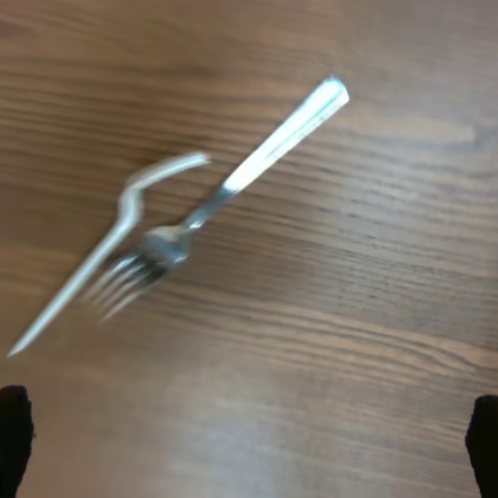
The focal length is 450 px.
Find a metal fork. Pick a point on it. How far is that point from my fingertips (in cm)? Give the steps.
Where the fingertips would meet: pixel (247, 409), depth: about 9.5 cm
Metal fork: pixel (141, 269), depth: about 26.7 cm
Ahead = object depth - fingertip depth = 26.7 - 9.5 = 17.2 cm
Right of the fingertips: about -6.5 cm
Down from the fingertips: about -2.3 cm
Straight-line distance = sqrt(ahead^2 + right^2 + down^2) = sqrt(17.2^2 + (-6.5)^2 + (-2.3)^2) = 18.5 cm
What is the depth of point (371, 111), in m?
0.247
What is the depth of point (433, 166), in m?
0.252
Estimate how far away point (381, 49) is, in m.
0.241
